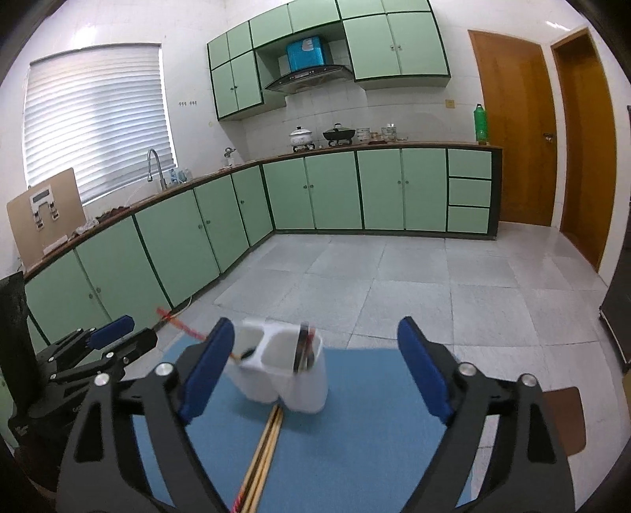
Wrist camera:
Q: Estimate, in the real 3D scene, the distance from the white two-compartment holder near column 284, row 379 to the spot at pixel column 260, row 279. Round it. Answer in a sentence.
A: The vector from the white two-compartment holder near column 284, row 379 to the spot at pixel column 260, row 279 has a length of 1.5 m.
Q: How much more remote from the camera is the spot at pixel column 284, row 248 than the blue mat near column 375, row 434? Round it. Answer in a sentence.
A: The spot at pixel column 284, row 248 sits deeper in the scene than the blue mat near column 375, row 434, by 1.9 m.
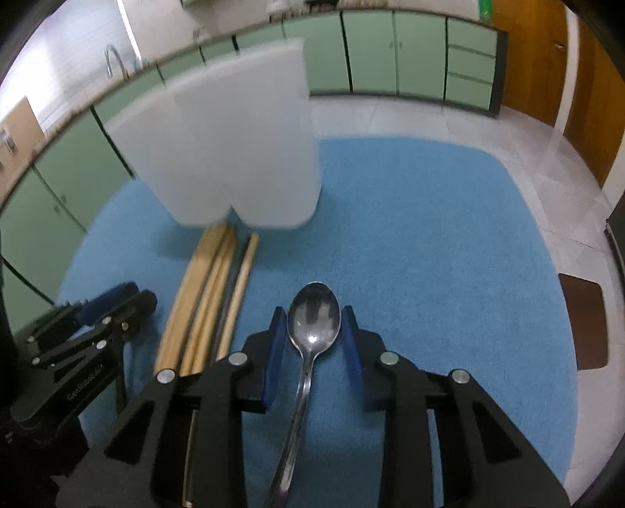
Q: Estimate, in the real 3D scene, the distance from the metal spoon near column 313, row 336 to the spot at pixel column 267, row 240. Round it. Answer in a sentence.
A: The vector from the metal spoon near column 313, row 336 to the spot at pixel column 267, row 240 has a length of 0.1 m.
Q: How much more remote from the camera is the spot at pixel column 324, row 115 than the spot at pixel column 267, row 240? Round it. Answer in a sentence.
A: The spot at pixel column 324, row 115 sits deeper in the scene than the spot at pixel column 267, row 240, by 1.2 m.
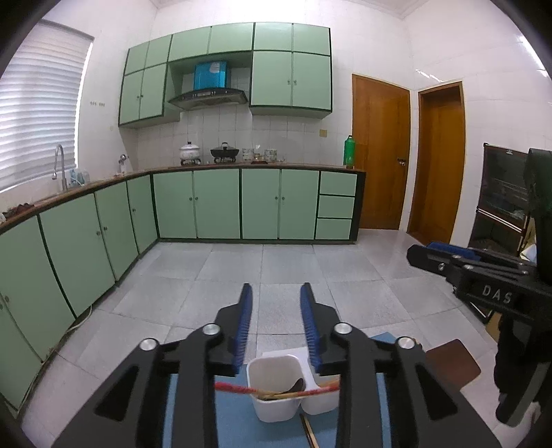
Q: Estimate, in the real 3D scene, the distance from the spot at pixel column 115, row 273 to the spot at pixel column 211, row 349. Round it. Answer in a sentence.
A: The vector from the spot at pixel column 115, row 273 to the spot at pixel column 211, row 349 has a length of 1.7 m.
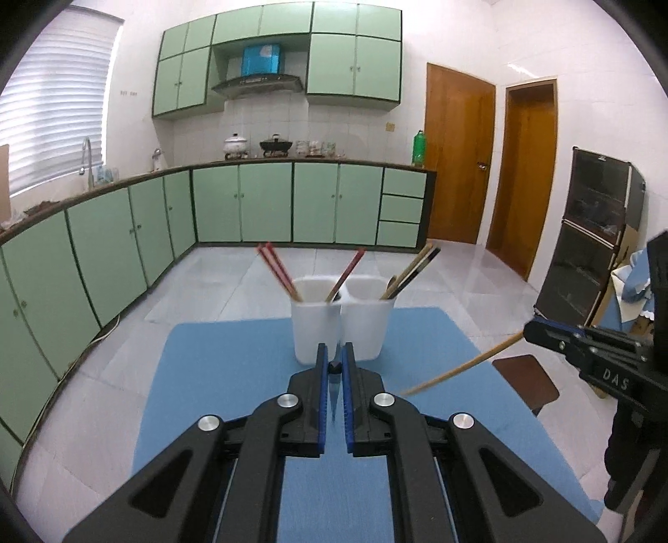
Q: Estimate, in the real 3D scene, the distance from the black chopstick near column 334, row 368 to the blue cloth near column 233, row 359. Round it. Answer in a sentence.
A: The vector from the black chopstick near column 334, row 368 to the blue cloth near column 233, row 359 has a length of 0.3 m.
